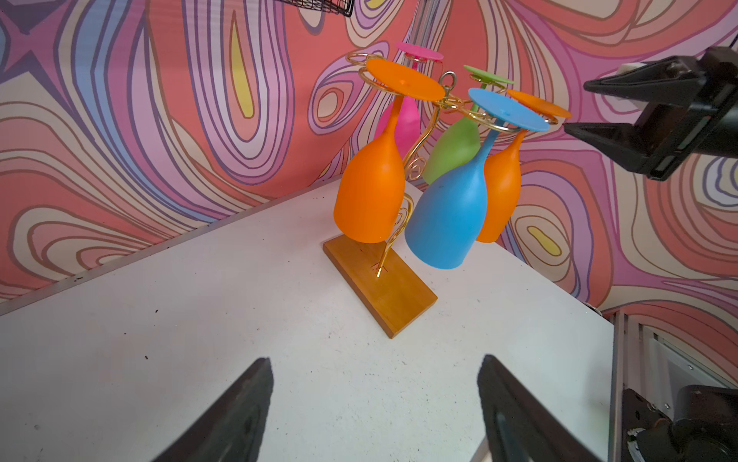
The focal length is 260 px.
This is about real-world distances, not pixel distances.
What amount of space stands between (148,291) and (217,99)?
0.306 metres

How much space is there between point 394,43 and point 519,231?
0.564 m

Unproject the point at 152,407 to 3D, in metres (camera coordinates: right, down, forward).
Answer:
(-0.259, 0.199, 0.304)

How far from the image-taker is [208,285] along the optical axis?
42.2cm

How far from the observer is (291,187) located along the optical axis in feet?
2.143

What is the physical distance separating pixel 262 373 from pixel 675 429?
1.707ft

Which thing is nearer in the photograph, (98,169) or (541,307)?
(98,169)

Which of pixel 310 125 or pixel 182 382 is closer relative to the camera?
pixel 182 382

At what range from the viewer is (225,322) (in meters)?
0.389

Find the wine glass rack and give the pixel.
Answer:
[383,288]

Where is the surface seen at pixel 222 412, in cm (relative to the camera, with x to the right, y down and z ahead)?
(-3.9, 4.5, 6.7)

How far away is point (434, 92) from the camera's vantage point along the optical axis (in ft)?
0.759

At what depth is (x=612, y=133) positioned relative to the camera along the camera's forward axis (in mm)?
294

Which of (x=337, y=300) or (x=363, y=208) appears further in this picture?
(x=337, y=300)

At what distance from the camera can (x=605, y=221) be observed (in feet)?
1.831

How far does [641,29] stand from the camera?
0.435m

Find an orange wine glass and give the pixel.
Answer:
(499, 188)

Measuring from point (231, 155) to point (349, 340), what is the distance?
39.0cm

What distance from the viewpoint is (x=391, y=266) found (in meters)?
0.512
